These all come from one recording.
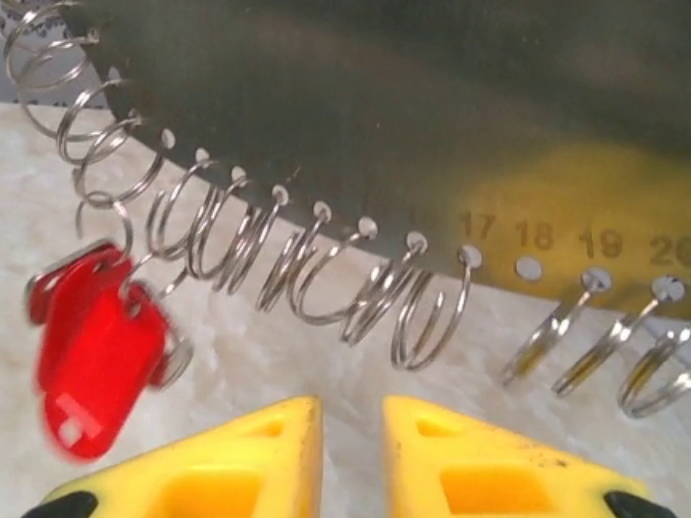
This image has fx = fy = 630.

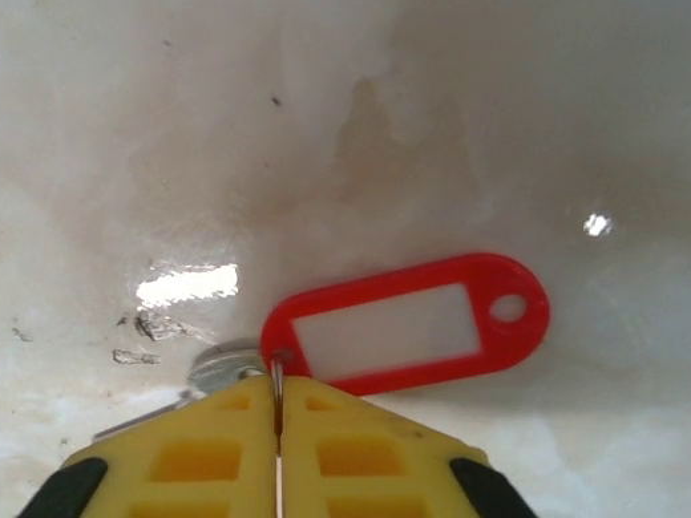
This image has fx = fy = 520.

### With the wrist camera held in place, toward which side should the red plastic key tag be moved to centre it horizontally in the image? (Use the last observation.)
left

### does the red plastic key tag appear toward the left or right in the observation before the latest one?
left

